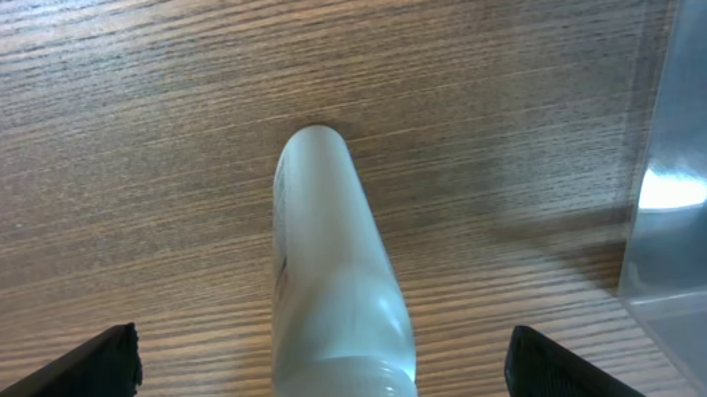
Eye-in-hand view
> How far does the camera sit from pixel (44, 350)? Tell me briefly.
From where the picture was taken, pixel (44, 350) is about 20.2 cm away.
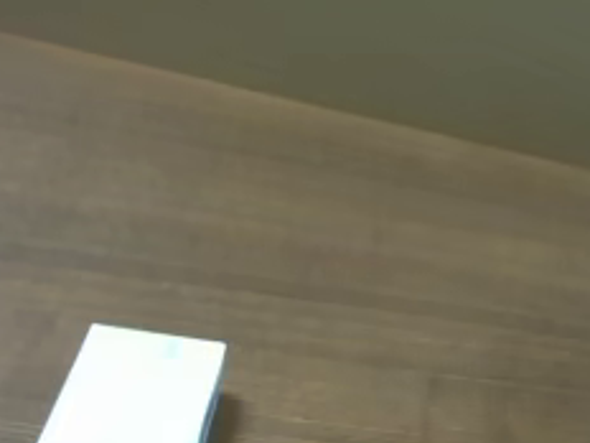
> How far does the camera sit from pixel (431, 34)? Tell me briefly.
From where the picture was taken, pixel (431, 34) is about 58.1 cm away.
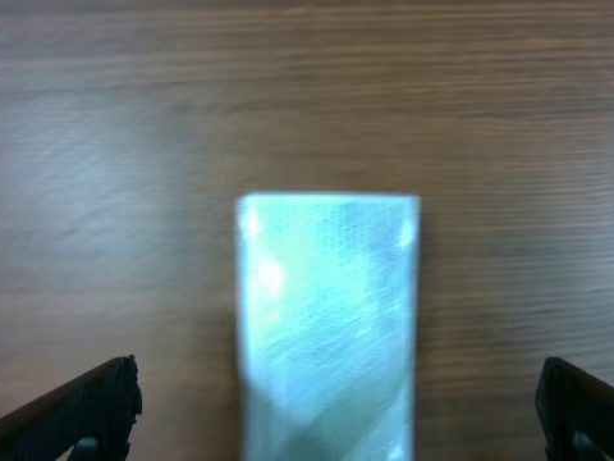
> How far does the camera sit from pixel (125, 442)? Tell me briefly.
From where the picture was taken, pixel (125, 442) is about 9.5 cm away.
